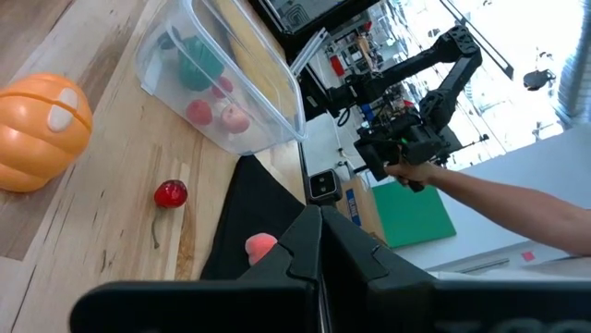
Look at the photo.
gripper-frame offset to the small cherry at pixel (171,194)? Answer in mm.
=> It's 103 mm left, 37 mm down and 103 mm forward in the gripper's frame.
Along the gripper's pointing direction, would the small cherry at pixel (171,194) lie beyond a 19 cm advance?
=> Nope.
